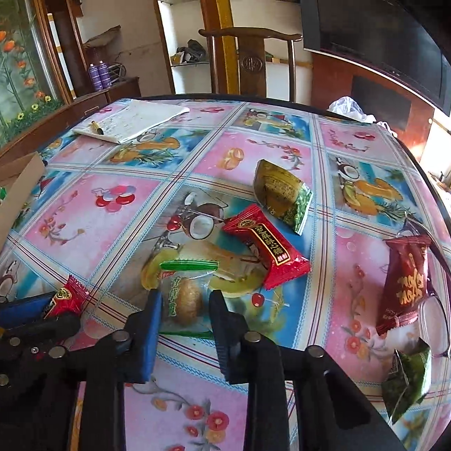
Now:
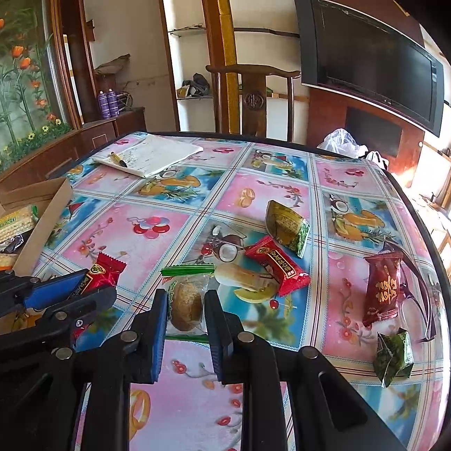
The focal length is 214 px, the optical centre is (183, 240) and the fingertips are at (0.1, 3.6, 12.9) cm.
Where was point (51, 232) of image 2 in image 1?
[19, 213]
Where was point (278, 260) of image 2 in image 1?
[265, 239]
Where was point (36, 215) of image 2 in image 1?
[2, 197]
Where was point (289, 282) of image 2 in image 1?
[280, 270]
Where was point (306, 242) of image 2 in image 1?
[306, 214]
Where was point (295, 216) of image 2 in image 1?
[291, 179]
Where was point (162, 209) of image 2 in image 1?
[131, 176]
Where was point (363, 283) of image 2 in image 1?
[380, 273]
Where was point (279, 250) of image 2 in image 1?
[269, 224]
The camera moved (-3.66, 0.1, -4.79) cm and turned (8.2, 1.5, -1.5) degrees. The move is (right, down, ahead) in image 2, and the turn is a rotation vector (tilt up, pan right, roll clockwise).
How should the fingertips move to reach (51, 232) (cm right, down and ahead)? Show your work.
Match in image 1: (19, 213)
Lens distortion: too large to triangulate
Depth by eye ~ 28.5 cm
Right of the camera ~ -20.4 cm
Down from the camera ~ -1.2 cm
From the fingertips = (right, down, depth) - fingertips = (-20.4, -1.2, 28.5) - (0.1, 3.6, 12.9) = (-20.5, -4.8, 15.6) cm
Between the fingers? no
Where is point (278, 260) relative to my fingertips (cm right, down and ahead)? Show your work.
Match in image 1: (265, 239)
Lens distortion: too large to triangulate
Depth by eye ~ 18.1 cm
Right of the camera ~ 8.7 cm
Down from the camera ~ 1.9 cm
From the fingertips = (right, down, depth) - fingertips = (8.7, 1.9, 18.1) - (0.1, 3.6, 12.9) = (8.6, -1.7, 5.2) cm
Between the fingers? no
